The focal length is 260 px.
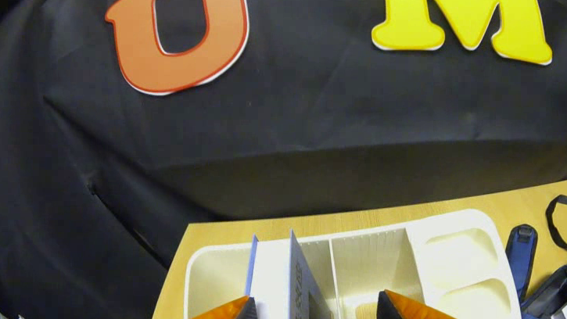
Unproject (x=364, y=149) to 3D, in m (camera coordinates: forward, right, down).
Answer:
(0.390, 0.132, -0.020)

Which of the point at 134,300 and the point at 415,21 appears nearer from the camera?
the point at 415,21

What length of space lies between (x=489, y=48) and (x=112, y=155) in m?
0.777

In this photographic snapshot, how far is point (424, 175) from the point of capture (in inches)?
15.78

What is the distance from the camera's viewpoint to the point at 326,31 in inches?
12.43

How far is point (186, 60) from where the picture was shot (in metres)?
0.363

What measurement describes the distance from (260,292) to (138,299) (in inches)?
28.61

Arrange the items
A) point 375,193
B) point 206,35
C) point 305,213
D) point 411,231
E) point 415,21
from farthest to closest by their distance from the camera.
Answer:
point 305,213, point 375,193, point 206,35, point 415,21, point 411,231

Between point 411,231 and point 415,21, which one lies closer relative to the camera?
point 411,231

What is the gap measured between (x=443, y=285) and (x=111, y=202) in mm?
732

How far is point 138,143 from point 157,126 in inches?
2.79

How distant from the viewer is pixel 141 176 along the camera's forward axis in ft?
1.678

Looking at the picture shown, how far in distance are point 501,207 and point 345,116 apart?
1.353 ft

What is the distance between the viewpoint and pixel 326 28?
1.027 feet

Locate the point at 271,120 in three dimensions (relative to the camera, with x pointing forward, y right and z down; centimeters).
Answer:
(39.9, -2.0, -7.3)

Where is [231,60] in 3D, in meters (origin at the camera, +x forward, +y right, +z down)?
(0.359, -0.085, -0.179)

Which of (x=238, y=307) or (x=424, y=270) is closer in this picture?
(x=238, y=307)

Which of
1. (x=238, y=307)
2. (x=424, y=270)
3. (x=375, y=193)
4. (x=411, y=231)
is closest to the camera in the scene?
(x=238, y=307)

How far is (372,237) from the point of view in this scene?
0.228 m

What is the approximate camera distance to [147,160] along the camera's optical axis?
470 mm

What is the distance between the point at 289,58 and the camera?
0.346 metres

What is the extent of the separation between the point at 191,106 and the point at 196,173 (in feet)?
0.508

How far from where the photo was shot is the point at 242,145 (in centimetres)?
42.9
